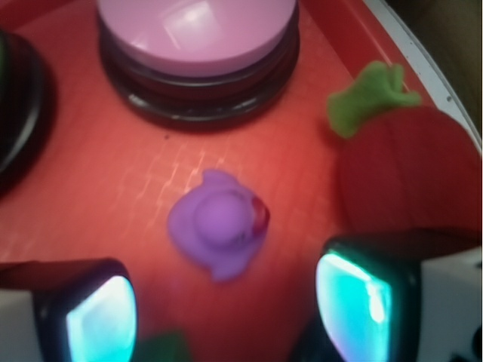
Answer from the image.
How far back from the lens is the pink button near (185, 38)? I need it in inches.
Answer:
3.2 in
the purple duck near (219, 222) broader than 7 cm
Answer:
nope
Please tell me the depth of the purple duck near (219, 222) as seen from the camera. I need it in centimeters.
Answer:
7.4 cm
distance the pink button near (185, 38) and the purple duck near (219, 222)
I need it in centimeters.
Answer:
6.1 cm
